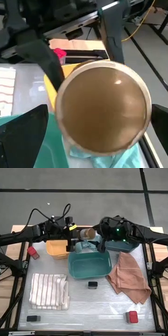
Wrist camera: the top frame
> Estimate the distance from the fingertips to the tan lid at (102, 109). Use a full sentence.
The distance from the fingertips to the tan lid at (102, 109) is 11 mm.
